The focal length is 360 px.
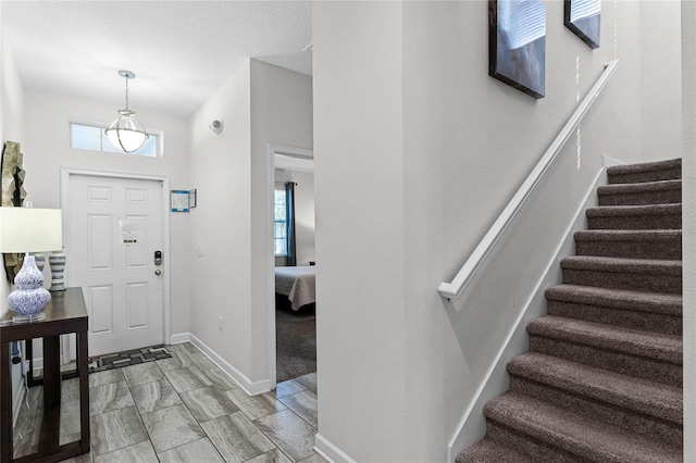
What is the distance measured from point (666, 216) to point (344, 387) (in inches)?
86.3

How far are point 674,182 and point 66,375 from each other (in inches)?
197

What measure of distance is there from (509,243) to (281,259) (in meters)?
6.30

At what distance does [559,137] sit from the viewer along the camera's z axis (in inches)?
86.2

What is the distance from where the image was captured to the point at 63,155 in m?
3.59

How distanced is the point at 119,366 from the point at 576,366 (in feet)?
12.5

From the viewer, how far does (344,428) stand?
1831mm

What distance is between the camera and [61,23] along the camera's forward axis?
239 cm

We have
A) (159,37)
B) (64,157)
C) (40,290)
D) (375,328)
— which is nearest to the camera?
(375,328)

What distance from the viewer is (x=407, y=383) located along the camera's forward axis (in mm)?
1494

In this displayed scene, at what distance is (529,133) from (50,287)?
404 centimetres

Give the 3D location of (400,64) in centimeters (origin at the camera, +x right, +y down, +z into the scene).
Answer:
(22, -70, 149)

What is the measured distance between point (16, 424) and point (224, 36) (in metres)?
3.01

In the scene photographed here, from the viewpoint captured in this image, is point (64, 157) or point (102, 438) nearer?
point (102, 438)

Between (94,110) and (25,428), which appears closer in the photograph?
(25,428)

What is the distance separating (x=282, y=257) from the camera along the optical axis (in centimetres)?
775

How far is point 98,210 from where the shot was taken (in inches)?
151

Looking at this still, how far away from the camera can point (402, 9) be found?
148 cm

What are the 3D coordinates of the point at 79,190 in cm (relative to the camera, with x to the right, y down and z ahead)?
(-280, -43, 372)

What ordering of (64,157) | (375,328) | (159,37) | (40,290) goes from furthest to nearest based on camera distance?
(64,157) → (159,37) → (40,290) → (375,328)

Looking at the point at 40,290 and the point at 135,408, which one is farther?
the point at 135,408

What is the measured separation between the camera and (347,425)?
71.2 inches

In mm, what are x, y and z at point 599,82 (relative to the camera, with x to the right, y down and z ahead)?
(1906, -1132, 2701)
